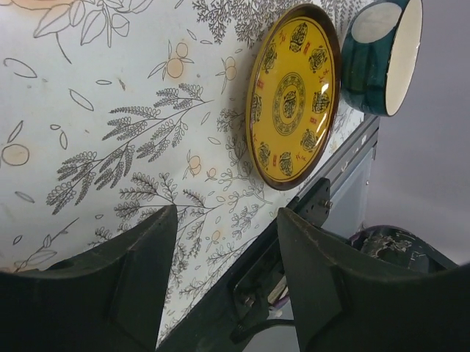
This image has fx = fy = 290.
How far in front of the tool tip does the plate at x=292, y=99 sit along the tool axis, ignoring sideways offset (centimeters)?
about 13.8 cm
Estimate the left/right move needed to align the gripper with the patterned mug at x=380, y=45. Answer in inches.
5.3 in right
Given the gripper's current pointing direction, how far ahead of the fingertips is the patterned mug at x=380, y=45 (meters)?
about 0.169 m
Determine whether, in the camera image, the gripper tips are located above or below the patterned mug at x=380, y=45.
below
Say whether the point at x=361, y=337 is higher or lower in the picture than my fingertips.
lower
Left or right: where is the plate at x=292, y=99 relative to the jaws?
right
